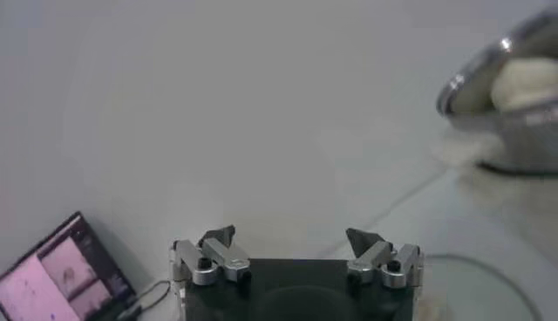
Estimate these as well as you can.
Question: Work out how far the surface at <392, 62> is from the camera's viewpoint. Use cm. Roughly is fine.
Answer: approximately 60 cm

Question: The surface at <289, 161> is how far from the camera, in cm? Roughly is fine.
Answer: approximately 66 cm

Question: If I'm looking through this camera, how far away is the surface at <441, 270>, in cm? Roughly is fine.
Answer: approximately 43 cm

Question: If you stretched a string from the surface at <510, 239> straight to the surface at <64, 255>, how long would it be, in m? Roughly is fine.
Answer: approximately 0.92 m

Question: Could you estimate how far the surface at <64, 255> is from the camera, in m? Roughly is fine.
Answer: approximately 0.71 m

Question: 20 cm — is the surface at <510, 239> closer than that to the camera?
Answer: no

